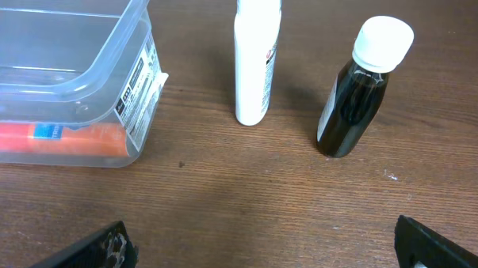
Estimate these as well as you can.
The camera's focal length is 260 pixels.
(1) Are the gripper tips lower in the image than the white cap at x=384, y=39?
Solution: Yes
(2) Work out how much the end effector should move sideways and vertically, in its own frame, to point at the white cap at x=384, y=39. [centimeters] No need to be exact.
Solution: Right 8 centimeters; up 6 centimeters
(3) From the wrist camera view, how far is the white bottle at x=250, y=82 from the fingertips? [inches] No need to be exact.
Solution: 5 inches
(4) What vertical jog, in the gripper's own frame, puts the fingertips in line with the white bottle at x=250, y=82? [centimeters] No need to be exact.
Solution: Up 3 centimeters
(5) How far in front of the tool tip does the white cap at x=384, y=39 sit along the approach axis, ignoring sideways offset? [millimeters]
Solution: 89 millimeters
